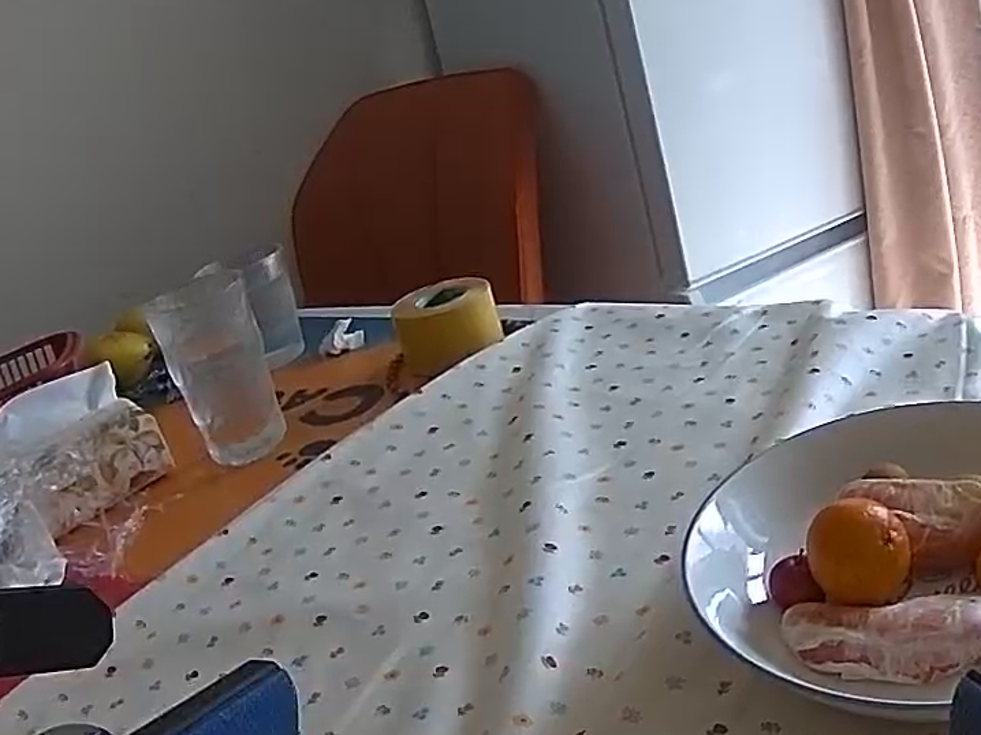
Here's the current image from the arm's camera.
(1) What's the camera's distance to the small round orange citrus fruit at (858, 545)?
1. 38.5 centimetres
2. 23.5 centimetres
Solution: 1.
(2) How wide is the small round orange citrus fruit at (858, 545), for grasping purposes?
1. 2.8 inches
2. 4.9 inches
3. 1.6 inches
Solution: 3.
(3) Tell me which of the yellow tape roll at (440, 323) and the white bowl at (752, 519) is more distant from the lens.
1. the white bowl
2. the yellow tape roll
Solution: 2.
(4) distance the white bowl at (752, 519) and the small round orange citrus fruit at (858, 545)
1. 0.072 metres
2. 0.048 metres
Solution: 1.
